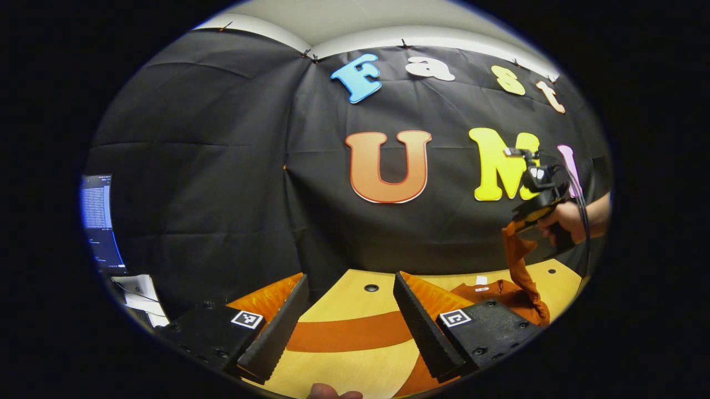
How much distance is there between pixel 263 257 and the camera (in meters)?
0.597

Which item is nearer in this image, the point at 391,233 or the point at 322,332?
the point at 322,332

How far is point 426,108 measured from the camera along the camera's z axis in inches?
21.76

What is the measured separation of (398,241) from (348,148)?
0.438 m

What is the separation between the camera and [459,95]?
49.3 centimetres

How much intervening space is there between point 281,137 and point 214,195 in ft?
1.233

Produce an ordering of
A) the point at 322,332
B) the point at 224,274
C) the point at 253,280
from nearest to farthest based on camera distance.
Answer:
the point at 322,332 → the point at 224,274 → the point at 253,280

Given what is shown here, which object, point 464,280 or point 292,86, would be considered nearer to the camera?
point 464,280

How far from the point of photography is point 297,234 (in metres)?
0.698

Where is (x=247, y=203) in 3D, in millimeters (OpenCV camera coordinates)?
(-386, -3, 561)

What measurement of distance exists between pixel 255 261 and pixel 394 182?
0.619m

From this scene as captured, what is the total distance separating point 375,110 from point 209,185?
2.295 feet

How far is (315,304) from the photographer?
1.473 ft

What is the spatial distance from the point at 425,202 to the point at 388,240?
20.5 cm

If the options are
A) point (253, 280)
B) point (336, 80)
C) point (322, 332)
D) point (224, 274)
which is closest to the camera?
point (322, 332)

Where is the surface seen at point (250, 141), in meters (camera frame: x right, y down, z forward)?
(-0.393, -0.273, 0.550)

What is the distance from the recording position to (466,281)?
0.518 metres

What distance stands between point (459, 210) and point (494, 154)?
0.914 ft

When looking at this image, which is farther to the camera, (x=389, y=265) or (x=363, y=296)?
(x=389, y=265)

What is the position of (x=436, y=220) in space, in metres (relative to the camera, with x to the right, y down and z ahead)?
(0.283, 0.064, 0.566)

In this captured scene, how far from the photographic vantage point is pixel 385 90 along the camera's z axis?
0.596 m

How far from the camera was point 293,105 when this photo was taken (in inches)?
25.69

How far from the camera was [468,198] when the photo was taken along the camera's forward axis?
520mm
